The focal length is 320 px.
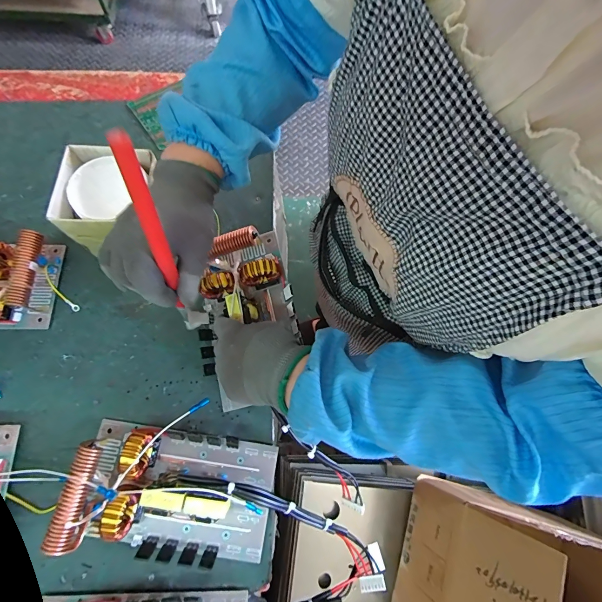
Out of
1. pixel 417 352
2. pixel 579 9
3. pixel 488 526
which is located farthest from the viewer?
pixel 488 526

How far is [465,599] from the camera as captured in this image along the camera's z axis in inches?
18.64

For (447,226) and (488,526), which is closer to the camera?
(447,226)

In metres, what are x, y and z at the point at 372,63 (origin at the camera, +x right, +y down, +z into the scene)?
(0.043, -0.142, 0.193)

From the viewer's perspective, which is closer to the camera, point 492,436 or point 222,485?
point 492,436

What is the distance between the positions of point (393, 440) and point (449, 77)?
0.769ft

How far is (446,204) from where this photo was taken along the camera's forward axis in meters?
0.173

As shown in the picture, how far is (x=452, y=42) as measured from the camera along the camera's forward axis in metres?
0.150

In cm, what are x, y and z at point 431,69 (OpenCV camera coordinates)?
(6.5, -11.5, 16.0)

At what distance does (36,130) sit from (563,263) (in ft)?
2.492

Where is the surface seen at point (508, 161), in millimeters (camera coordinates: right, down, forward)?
(93, -63, 145)

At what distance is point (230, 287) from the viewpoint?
43.0 cm

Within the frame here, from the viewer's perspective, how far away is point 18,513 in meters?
0.394

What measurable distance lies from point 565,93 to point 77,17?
257.2cm

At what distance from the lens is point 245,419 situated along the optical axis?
427mm

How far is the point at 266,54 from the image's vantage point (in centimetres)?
29.9

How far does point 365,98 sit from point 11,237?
58.1 centimetres

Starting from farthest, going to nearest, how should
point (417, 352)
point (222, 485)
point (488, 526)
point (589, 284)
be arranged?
1. point (488, 526)
2. point (222, 485)
3. point (417, 352)
4. point (589, 284)

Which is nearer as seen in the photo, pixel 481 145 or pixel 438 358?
pixel 481 145

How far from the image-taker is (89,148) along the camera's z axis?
412 mm

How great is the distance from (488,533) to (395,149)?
580mm

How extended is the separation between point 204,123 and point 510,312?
284 millimetres

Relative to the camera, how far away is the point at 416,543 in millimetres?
573
